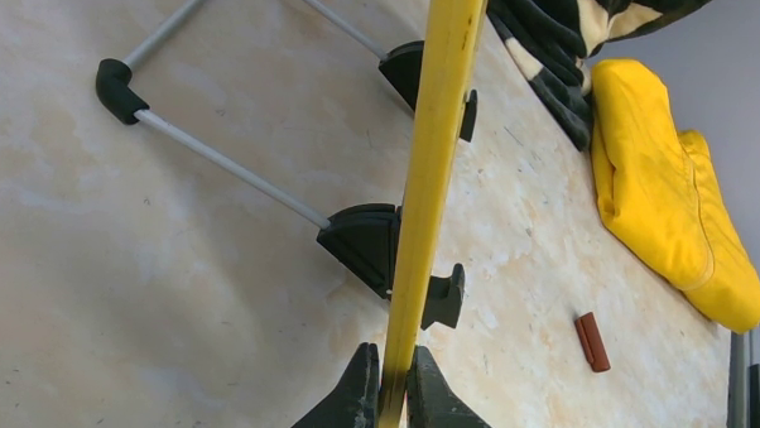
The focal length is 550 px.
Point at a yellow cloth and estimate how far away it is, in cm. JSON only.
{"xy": [662, 206], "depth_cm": 52.7}
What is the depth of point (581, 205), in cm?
48.8
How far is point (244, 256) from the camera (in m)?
0.211
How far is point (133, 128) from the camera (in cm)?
20.1
